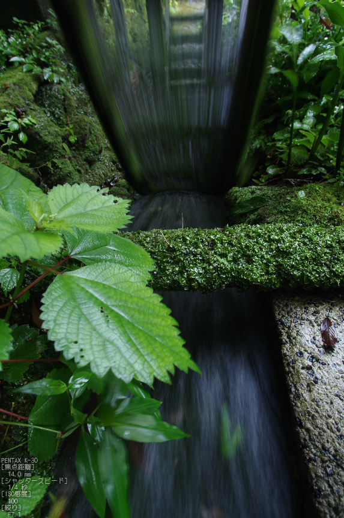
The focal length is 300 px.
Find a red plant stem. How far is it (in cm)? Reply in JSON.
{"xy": [40, 279], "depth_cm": 25.4}
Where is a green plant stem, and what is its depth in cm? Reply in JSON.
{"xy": [292, 128], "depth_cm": 64.4}
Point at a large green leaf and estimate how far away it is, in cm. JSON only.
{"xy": [113, 324], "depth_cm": 20.6}
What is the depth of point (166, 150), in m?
0.81
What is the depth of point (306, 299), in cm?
44.6
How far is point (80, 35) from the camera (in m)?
0.57
